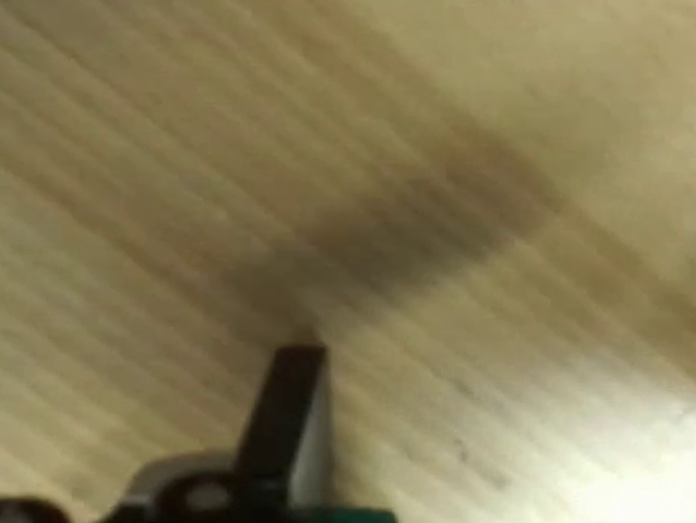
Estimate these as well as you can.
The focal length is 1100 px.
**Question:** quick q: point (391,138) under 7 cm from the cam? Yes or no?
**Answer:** No

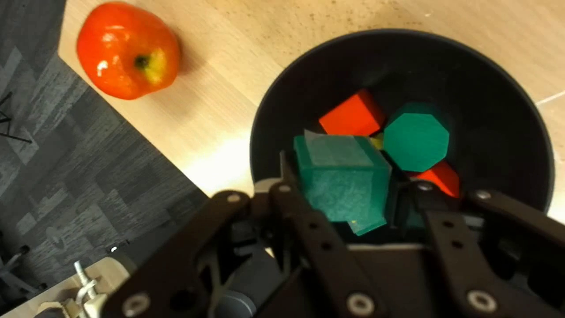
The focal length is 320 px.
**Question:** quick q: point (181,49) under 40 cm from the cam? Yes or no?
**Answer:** Yes

